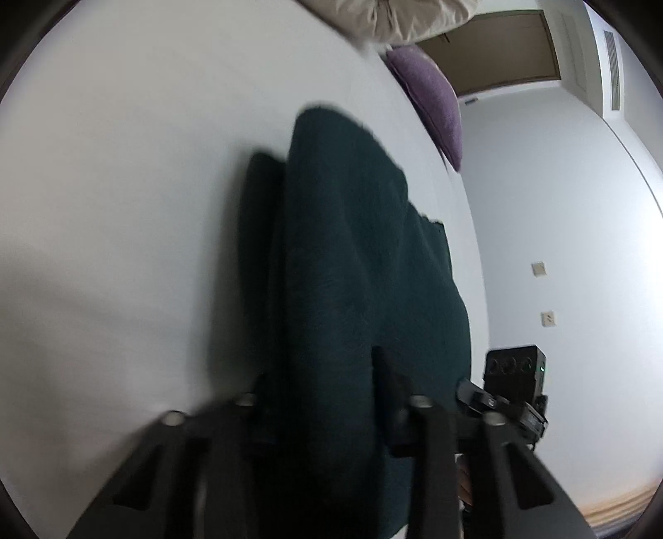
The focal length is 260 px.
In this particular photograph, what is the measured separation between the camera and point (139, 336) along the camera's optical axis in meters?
0.063

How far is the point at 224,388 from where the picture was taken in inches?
3.32

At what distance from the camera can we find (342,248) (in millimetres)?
96

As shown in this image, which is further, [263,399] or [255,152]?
[255,152]

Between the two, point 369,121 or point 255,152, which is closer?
point 255,152

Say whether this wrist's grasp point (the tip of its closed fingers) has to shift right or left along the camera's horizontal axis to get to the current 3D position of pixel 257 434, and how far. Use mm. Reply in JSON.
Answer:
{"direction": "left", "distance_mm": 23}

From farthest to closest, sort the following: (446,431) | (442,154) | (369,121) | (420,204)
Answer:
1. (442,154)
2. (420,204)
3. (369,121)
4. (446,431)

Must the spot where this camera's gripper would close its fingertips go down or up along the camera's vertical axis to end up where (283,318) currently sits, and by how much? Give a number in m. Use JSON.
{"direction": "up", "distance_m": 0.024}

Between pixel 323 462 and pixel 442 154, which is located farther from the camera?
pixel 442 154

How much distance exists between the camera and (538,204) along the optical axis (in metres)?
1.314

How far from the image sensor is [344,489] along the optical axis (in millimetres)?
68

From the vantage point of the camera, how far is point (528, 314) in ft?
4.080

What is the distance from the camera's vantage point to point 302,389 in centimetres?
7.8

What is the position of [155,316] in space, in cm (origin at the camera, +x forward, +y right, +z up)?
(6.9, -5.8, -0.9)

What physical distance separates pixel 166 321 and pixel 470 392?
0.245 m

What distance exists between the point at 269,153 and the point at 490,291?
170.8 cm

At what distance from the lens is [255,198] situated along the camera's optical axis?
110mm

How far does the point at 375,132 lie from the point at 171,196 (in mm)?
252

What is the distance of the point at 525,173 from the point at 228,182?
2192mm

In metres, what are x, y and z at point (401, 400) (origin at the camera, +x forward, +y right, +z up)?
(0.082, 0.025, -0.040)

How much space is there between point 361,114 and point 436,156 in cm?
46.0

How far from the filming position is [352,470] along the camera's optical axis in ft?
0.238

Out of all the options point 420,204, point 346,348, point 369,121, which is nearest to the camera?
point 346,348

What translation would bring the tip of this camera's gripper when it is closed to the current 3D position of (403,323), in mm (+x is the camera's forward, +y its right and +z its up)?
(25, 45, 12)

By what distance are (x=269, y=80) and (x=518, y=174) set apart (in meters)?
2.130

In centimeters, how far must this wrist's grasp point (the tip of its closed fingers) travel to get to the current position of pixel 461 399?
14.9

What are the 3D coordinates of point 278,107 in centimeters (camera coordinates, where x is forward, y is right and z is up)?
(12.8, -3.4, 11.3)
